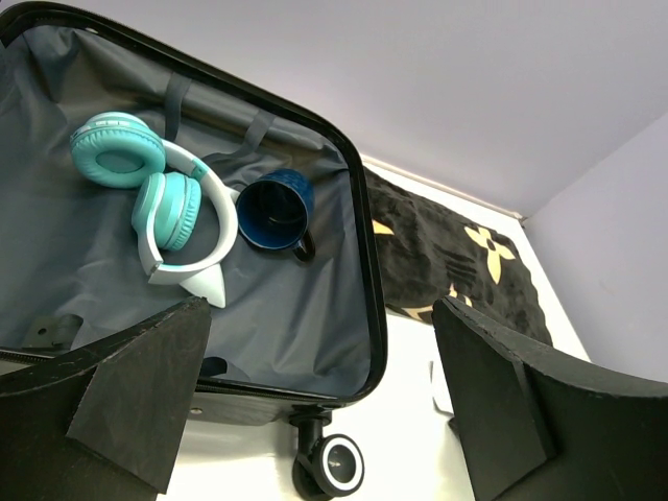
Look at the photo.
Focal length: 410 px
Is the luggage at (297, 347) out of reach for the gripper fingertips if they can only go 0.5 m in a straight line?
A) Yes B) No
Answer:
B)
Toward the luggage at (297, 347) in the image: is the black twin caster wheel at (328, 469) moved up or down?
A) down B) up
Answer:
B)
